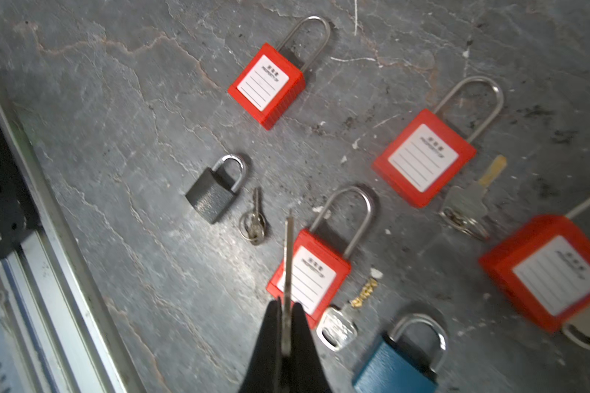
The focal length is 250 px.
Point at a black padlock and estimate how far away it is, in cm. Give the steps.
Position in the image: (209, 194)
Opposite edges: (202, 172), (234, 197)
Size in the image = sqrt((234 - 202)^2 + (197 - 172)^2) = 41 px
True size: about 3.1 cm
Depth = focal length * true size / size in the image = 250 * 3.1 / 41 = 18.9 cm
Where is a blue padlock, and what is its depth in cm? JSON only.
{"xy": [390, 373], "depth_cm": 14.9}
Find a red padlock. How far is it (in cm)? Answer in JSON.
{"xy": [430, 153], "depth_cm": 15.2}
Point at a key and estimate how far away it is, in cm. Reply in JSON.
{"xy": [464, 210], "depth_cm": 15.9}
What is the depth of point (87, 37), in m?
0.251
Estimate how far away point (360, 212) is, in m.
0.177
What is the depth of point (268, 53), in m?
0.182
